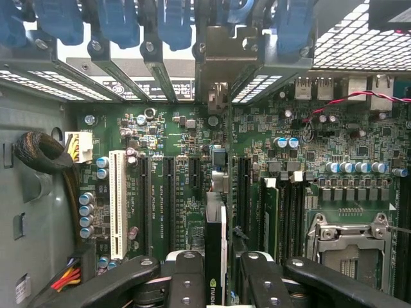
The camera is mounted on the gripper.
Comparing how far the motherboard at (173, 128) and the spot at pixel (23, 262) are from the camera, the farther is the motherboard at (173, 128).
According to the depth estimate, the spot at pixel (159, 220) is 21 cm from the camera.
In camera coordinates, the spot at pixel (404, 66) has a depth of 17 cm.
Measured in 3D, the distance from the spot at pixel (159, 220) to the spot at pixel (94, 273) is 7 cm.
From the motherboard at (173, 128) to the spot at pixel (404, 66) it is 17 cm.
